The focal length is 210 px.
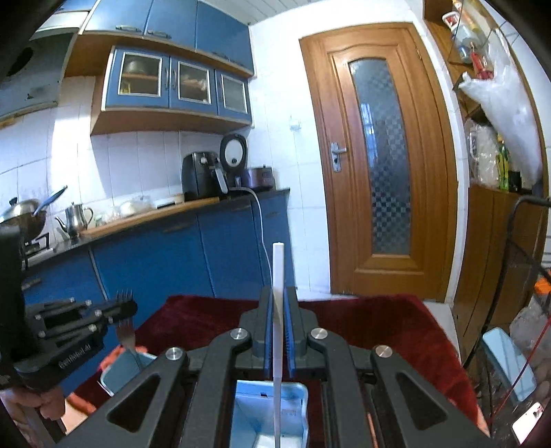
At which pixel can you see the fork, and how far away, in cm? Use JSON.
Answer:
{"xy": [125, 327], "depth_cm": 16.4}

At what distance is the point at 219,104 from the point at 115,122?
2.191ft

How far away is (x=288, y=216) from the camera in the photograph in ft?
4.955

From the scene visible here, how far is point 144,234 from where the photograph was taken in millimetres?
631

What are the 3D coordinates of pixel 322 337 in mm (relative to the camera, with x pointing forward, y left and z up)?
(74, -18, -38)

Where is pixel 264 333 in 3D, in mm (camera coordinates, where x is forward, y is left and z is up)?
(77, 4, -37)

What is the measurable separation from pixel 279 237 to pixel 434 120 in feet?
4.153

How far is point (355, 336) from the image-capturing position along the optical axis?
291mm

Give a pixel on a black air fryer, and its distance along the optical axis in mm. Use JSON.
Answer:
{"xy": [201, 179], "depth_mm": 1062}

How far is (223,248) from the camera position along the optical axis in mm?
976

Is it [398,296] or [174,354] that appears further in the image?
[398,296]

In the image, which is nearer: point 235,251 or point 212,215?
point 212,215

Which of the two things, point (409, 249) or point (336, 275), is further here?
point (336, 275)

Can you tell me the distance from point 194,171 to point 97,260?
0.721 metres

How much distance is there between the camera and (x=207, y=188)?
108.8 cm

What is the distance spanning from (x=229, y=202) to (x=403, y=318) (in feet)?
2.830

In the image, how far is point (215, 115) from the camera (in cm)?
110.5

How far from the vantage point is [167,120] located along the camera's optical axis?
0.948 meters

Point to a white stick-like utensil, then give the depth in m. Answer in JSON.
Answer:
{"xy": [278, 292], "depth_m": 0.118}

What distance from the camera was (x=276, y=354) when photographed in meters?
0.120
